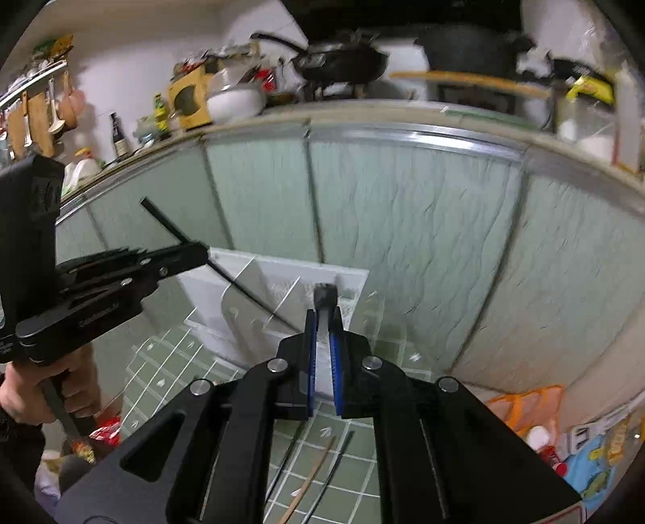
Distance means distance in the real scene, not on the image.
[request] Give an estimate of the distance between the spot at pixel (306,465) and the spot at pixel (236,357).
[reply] 18.0 cm
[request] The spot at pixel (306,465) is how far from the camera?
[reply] 23.2 cm
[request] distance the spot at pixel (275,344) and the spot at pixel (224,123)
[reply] 67.5 cm
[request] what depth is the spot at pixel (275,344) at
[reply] 23.8 cm
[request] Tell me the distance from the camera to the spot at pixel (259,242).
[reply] 84.3 cm
